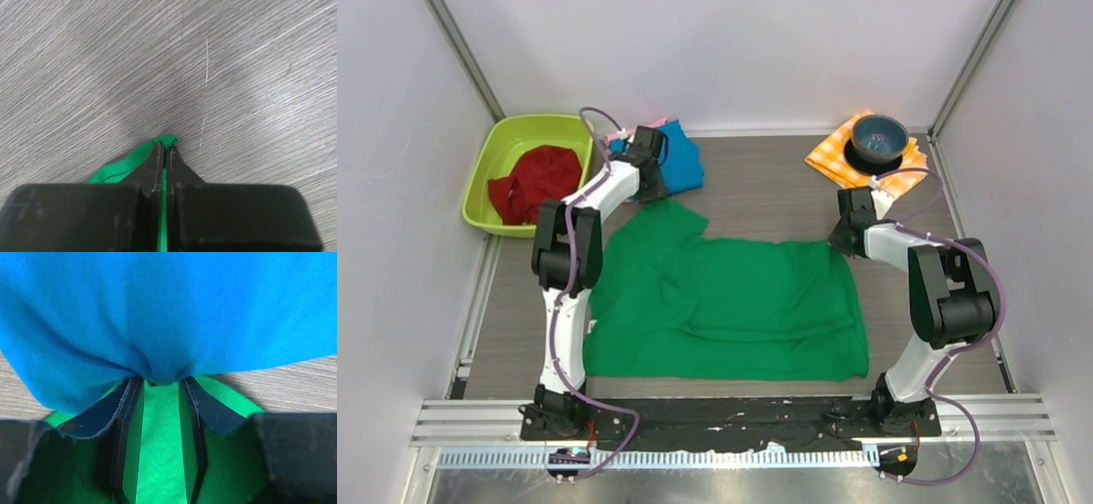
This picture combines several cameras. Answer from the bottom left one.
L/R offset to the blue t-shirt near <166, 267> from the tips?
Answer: 3 millimetres right
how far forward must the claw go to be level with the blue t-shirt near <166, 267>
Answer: 19 millimetres
